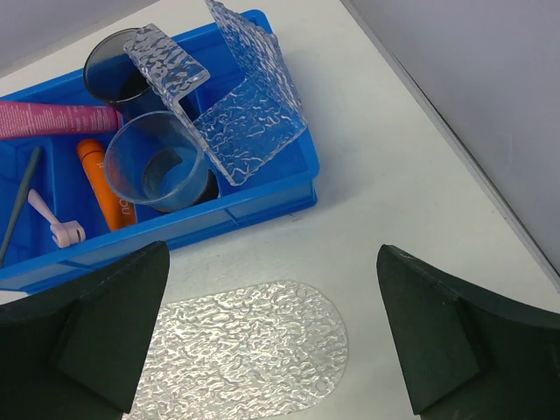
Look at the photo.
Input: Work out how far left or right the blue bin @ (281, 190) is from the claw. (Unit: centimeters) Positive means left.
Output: -0.5
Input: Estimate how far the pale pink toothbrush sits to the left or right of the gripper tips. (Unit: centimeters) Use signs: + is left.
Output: 17.4
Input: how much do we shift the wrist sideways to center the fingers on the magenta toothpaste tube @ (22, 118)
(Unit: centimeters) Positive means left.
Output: 25.0
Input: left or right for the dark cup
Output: left
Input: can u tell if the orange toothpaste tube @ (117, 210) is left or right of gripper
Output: left
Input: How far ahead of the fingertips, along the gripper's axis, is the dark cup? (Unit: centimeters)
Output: 23.6
